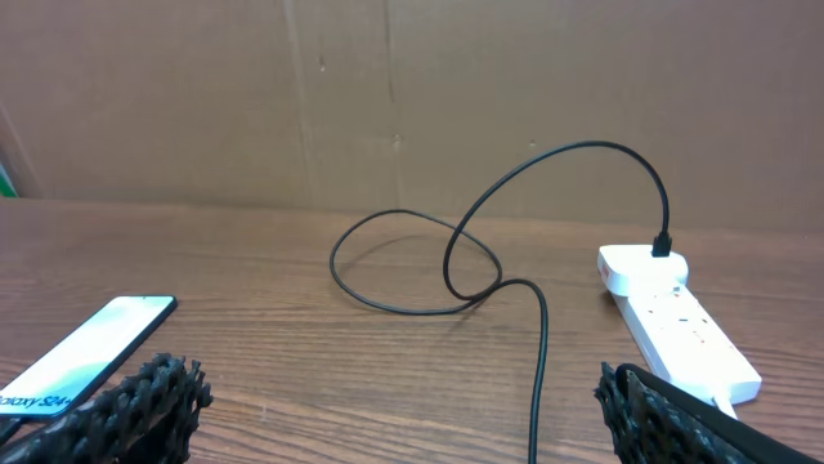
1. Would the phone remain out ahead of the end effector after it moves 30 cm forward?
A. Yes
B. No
B. No
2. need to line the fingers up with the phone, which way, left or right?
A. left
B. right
A. left
